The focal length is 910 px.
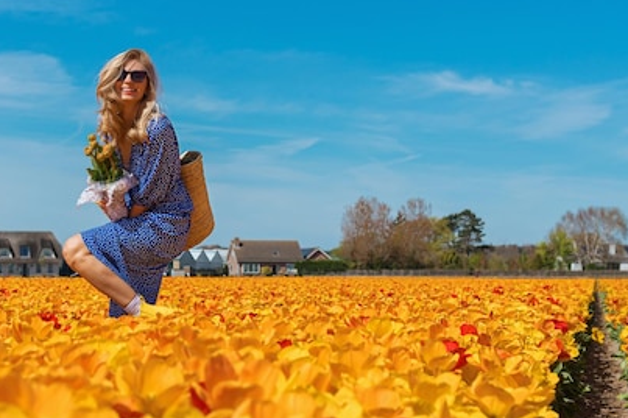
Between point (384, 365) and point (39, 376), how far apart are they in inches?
44.0

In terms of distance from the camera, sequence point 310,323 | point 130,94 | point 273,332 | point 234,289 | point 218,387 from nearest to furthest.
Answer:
point 218,387 → point 273,332 → point 310,323 → point 130,94 → point 234,289

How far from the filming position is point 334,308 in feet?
20.1

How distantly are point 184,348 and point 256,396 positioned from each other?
36.5 inches

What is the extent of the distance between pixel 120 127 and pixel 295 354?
3.92 m

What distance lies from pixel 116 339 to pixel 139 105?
132 inches

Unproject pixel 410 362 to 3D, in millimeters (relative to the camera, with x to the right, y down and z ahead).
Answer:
(295, 469, 2810)

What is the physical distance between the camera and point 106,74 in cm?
623

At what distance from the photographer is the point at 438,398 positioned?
2.24m

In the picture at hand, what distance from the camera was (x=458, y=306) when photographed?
7.75 metres

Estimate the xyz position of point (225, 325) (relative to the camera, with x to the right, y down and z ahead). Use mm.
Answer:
(-430, 562, 4411)

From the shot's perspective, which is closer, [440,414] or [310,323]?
[440,414]

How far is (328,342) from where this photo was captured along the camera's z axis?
328 cm

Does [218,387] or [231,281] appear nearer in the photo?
[218,387]

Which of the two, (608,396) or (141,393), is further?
(608,396)

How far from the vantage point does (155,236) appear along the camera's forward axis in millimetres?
6396

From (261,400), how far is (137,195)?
15.6 feet

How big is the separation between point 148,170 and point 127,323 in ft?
8.04

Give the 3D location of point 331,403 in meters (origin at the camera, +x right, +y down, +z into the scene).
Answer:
(0.04, 0.44, 2.08)

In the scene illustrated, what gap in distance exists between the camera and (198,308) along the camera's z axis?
6.85 metres

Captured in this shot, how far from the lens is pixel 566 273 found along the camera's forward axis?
5408 cm

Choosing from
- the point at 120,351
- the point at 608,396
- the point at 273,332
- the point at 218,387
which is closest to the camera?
the point at 218,387

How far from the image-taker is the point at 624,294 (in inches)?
598
